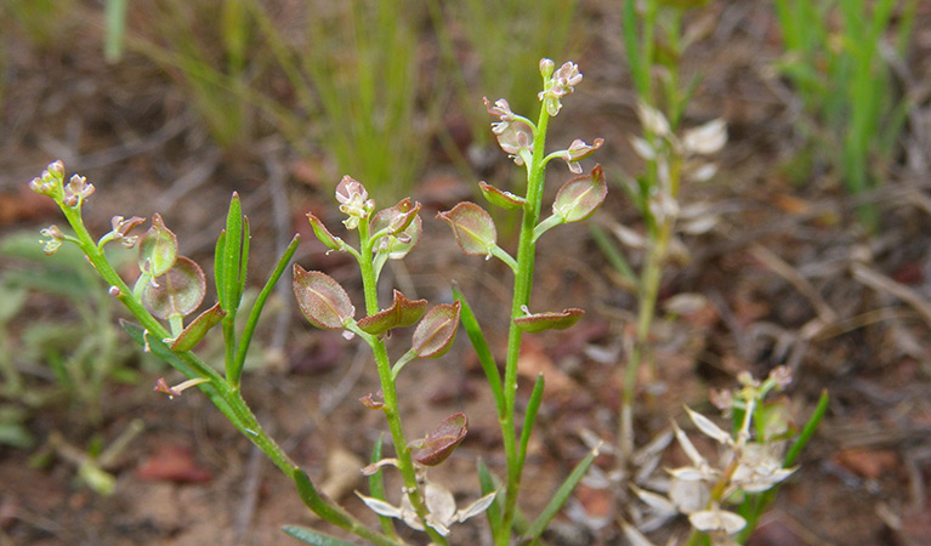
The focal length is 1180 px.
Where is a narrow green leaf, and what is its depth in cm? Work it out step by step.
Location: (259, 310)
Edges: (228, 380), (294, 235)
Size in pixels = √((294 − 228)² + (380 − 235)²) = 159 px
Actual size ≈ 1.3 cm
Distance = focal length × actual size / size in pixels = 1180 × 1.3 / 159 = 9.6 cm
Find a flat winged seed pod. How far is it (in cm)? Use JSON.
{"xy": [176, 290], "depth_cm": 9.6}
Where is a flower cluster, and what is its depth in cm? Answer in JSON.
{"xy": [557, 84], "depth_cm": 9.2}
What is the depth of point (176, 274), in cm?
9.7
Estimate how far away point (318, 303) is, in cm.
9.3
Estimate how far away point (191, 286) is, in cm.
9.7
